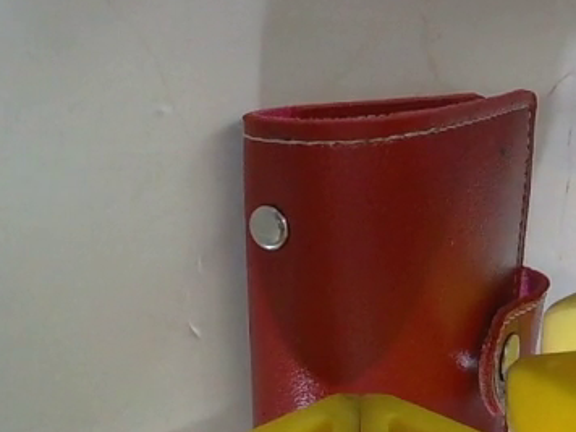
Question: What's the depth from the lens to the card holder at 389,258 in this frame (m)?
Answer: 0.10 metres.

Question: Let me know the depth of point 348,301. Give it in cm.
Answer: 10 centimetres.

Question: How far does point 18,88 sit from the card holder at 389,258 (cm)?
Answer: 6 centimetres.

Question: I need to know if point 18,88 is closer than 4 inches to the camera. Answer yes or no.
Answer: Yes.

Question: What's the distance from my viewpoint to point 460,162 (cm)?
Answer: 11 centimetres.

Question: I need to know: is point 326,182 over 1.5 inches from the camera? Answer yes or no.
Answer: Yes.

